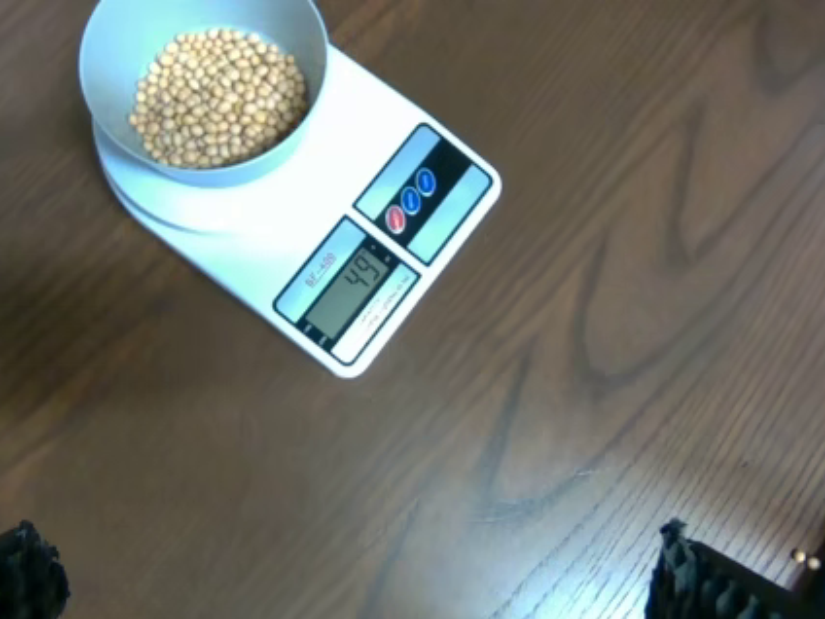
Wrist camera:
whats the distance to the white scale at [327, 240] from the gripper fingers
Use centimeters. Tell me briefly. I estimate 27.6 centimeters.
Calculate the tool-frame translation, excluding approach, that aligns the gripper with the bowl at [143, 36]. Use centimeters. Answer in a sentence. It's 11.5 centimeters left and 7.5 centimeters up in the gripper's frame.
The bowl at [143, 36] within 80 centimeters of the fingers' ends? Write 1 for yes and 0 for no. 1
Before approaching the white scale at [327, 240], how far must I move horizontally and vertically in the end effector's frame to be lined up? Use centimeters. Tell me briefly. Go 1.8 centimeters left and 2.9 centimeters down.
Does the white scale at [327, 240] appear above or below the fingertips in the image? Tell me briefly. In the image, the white scale at [327, 240] is above the fingertips.
